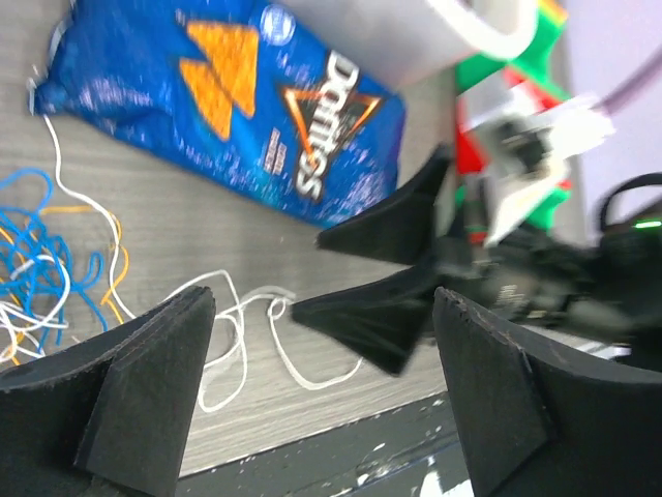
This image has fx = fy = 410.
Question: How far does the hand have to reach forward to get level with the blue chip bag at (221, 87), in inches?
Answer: 9 in

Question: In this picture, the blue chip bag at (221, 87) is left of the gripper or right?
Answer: Left

